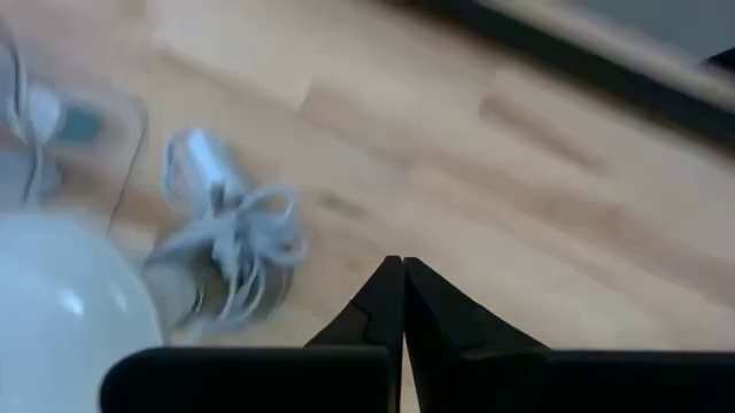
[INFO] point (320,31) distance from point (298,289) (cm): 19
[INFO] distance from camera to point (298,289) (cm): 28
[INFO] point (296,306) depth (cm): 28
